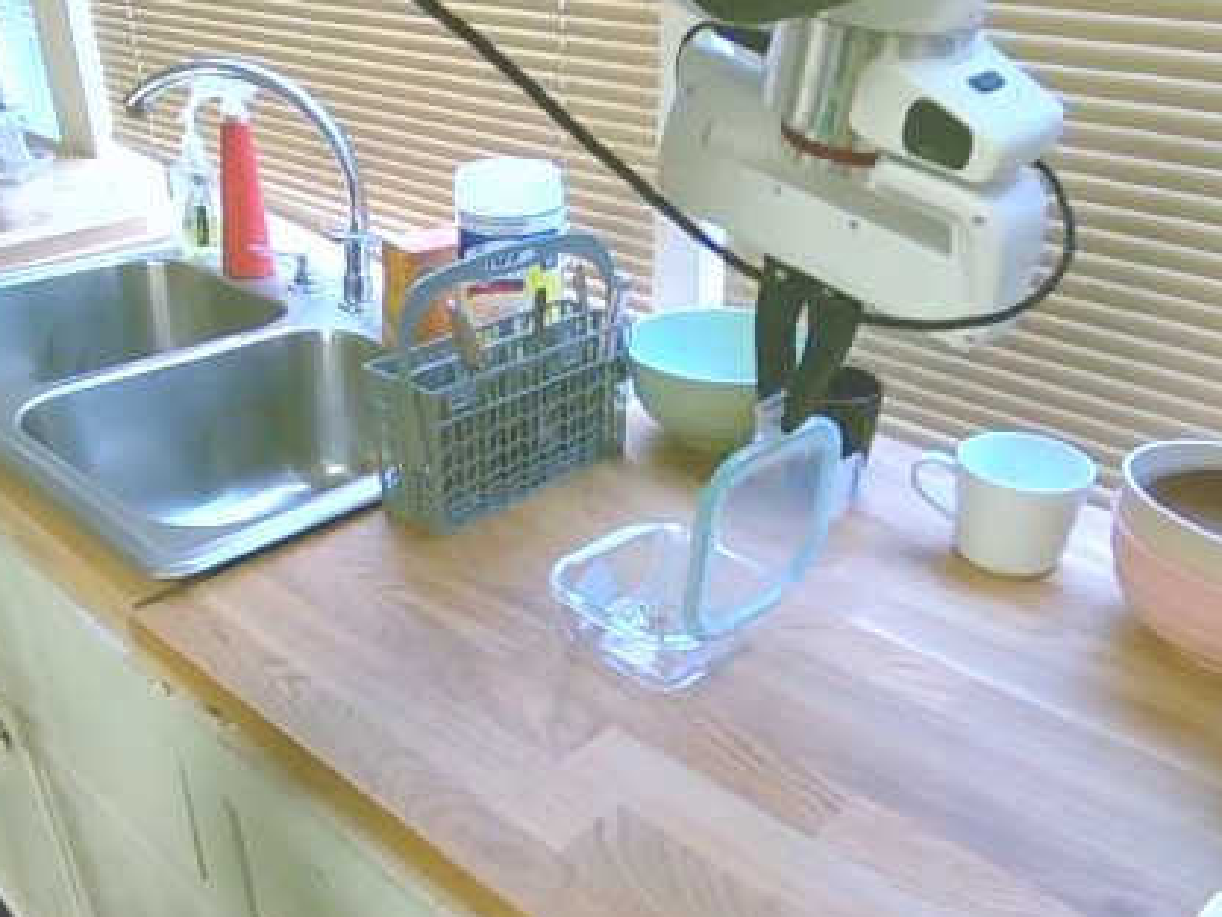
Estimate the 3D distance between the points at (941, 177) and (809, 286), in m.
0.111
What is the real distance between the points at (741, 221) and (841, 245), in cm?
5.9
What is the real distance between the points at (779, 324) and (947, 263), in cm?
10.9
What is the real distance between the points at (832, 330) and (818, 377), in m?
0.032
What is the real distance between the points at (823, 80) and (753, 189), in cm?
8.6
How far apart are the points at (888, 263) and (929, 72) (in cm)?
8.7
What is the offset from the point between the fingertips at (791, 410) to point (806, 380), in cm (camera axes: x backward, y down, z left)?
3.2, -1.2, -0.2
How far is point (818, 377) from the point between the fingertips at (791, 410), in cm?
3.7
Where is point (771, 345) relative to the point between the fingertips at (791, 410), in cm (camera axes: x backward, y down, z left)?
2.6, -3.1, 1.5
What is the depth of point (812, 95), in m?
0.477
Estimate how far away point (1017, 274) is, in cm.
48.5
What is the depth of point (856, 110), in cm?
47.0
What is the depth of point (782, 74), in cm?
48.6
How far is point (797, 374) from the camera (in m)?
0.593
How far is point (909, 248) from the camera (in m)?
0.506
